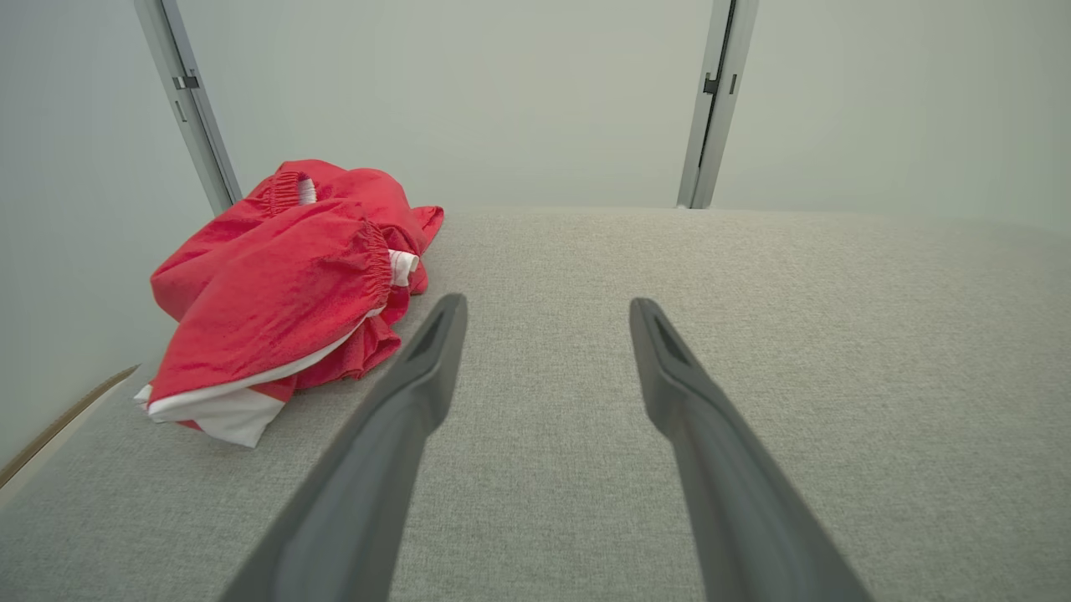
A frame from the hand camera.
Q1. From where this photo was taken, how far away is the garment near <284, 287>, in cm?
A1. 20.8

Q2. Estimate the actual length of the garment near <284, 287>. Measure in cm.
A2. 20.6

